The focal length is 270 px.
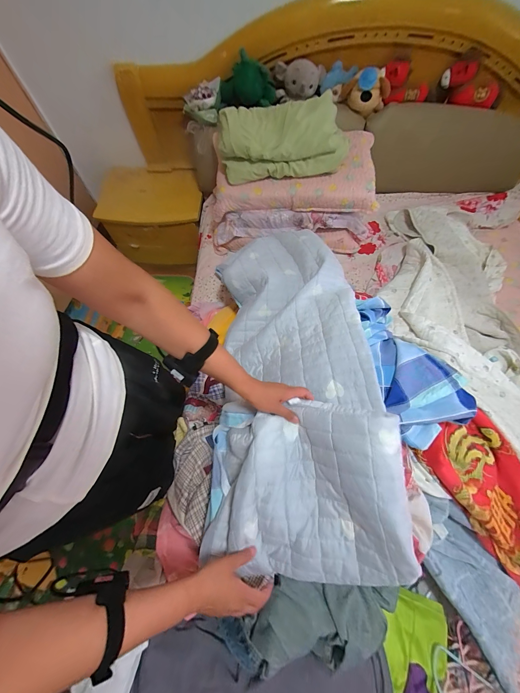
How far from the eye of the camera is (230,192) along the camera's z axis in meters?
1.031

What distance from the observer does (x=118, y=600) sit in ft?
1.189

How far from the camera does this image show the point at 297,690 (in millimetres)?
517

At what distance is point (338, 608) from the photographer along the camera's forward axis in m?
0.500

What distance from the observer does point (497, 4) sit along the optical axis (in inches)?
34.90

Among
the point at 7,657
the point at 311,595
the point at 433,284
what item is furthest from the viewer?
the point at 433,284

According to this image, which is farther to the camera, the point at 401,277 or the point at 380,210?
the point at 380,210

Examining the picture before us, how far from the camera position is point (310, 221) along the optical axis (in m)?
1.112

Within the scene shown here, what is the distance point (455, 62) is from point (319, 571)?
1762mm

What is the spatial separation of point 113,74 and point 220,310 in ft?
4.086

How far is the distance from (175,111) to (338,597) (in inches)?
72.06

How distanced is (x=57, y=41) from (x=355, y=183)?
1338 mm

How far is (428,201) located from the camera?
1321 mm

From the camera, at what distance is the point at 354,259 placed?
1202mm

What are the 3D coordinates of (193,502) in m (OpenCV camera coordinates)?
(-0.167, 0.383, 0.677)

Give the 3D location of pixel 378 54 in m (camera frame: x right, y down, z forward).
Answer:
(0.460, -1.138, 0.995)

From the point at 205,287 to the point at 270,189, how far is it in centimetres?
47.5

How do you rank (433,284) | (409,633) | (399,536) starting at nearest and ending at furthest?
(399,536) < (409,633) < (433,284)

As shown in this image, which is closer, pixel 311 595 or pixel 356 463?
pixel 356 463

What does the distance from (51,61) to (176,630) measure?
1965mm

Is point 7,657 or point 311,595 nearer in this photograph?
point 7,657

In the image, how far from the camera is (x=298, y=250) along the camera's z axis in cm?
96.1

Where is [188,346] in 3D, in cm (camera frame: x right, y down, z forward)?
(-11.8, -0.2, 43.7)
